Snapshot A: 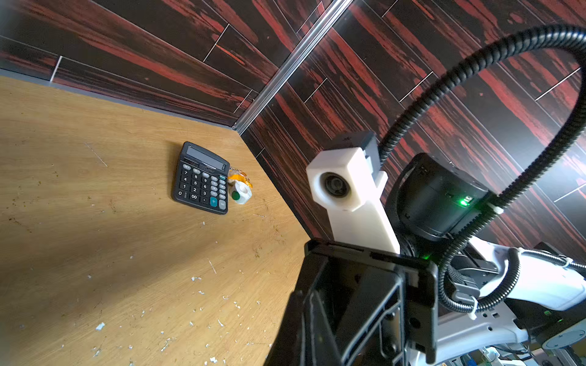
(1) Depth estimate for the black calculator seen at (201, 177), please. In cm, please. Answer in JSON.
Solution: {"value_cm": 46.1}
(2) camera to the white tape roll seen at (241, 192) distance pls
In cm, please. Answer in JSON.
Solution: {"value_cm": 53.5}
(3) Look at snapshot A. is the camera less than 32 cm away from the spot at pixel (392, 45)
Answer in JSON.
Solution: {"value": false}
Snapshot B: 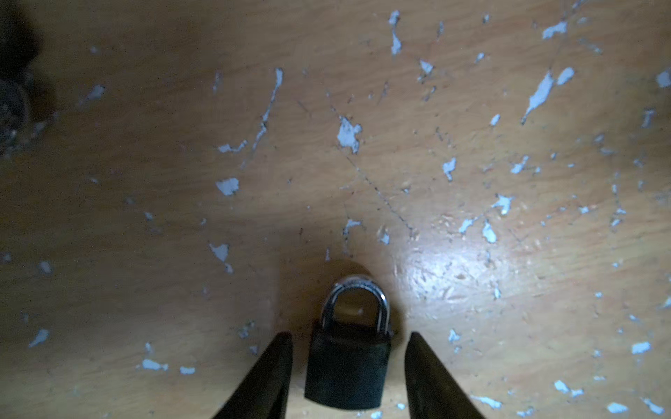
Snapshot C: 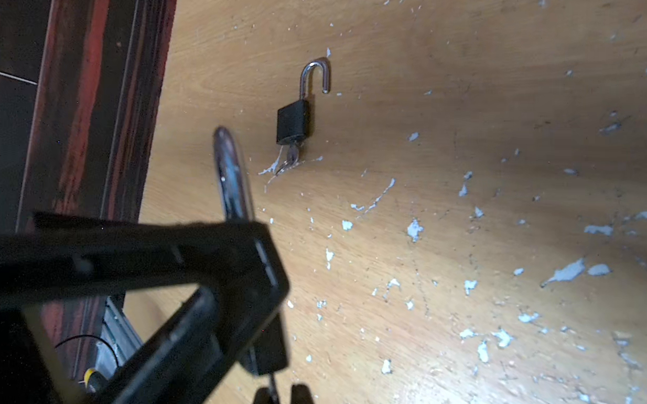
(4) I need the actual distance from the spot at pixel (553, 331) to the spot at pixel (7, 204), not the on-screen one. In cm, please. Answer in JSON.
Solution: {"value_cm": 63.9}
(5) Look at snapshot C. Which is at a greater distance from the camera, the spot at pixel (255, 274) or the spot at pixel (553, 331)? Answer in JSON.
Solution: {"value": "spot at pixel (553, 331)"}
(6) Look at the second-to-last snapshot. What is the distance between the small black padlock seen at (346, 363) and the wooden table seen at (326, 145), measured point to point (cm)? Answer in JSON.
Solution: {"value_cm": 7.9}
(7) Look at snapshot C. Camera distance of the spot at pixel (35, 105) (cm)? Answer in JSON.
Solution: {"value_cm": 47.1}
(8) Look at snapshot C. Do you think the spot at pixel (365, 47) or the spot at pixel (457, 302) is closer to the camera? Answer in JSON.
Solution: {"value": "spot at pixel (457, 302)"}
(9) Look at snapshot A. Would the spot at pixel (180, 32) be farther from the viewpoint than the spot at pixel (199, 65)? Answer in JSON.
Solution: {"value": false}
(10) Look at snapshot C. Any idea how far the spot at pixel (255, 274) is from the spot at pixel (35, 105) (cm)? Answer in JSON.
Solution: {"value_cm": 59.9}
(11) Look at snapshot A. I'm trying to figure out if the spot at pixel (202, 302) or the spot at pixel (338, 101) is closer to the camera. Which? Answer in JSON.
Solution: {"value": "spot at pixel (202, 302)"}
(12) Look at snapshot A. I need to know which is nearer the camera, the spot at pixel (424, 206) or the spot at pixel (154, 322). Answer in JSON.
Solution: {"value": "spot at pixel (424, 206)"}
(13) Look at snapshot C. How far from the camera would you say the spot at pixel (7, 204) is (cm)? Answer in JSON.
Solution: {"value_cm": 46.3}
